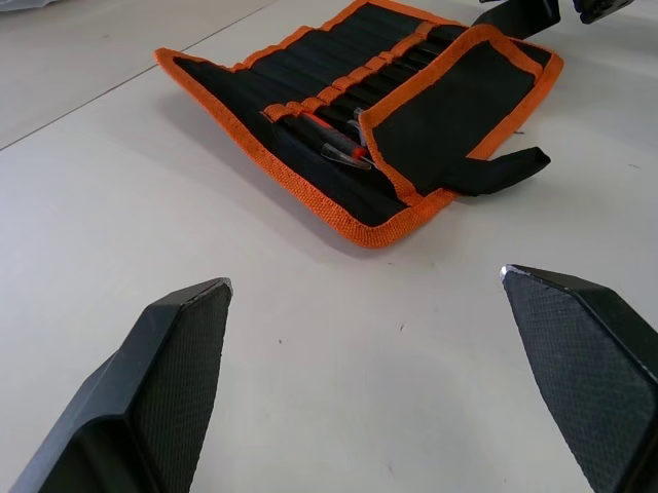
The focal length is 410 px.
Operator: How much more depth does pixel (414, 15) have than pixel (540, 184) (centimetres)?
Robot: 9.9 cm
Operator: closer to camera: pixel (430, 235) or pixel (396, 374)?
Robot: pixel (396, 374)
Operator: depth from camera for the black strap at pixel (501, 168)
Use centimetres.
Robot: 19.5 cm
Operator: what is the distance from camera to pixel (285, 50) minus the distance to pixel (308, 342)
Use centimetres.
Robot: 12.7 cm
